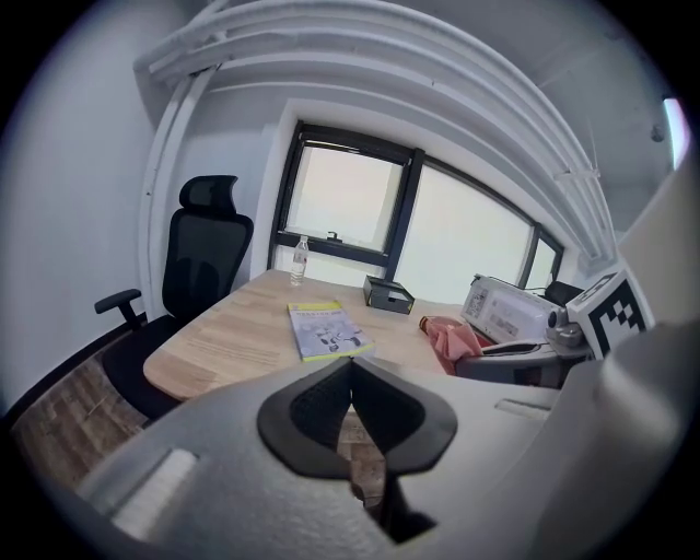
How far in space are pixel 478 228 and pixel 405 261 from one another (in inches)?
32.30

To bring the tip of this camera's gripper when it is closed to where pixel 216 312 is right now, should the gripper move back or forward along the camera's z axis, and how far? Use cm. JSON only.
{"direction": "forward", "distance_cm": 28.5}

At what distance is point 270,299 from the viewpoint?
564 mm

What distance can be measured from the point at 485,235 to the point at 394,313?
1.375m

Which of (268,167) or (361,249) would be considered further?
(361,249)

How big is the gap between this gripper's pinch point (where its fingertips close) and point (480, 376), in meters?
0.125

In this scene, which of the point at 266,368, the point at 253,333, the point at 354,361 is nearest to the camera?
the point at 354,361

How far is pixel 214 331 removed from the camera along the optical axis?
0.326 meters

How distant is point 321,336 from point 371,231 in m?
1.039

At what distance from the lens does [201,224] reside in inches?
22.98

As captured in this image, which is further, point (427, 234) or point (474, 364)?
point (427, 234)

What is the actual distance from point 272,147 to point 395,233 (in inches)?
39.26

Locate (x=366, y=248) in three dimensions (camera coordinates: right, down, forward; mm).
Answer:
(132, -231, 1280)

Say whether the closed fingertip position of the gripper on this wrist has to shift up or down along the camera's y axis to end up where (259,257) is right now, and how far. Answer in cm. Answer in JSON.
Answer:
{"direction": "up", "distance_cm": 19.1}

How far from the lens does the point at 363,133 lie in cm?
100.3

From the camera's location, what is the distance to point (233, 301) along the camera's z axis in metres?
0.478

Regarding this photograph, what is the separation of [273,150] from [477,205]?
5.538 feet

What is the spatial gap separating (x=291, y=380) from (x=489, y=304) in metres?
0.854

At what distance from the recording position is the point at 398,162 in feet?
3.577

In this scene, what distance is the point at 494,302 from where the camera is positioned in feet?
1.911

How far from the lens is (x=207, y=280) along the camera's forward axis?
59.3 cm

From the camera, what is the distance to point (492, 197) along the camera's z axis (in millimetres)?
1198

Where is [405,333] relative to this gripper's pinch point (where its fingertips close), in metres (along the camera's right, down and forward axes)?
(0.184, 0.138, 0.433)

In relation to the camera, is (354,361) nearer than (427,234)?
Yes

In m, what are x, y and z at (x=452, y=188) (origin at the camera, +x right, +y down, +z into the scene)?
(0.878, -0.772, 1.186)

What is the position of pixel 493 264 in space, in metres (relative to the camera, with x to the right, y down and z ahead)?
(1.465, -0.143, 1.369)

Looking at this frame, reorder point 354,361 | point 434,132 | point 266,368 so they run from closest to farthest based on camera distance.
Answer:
point 354,361 → point 266,368 → point 434,132
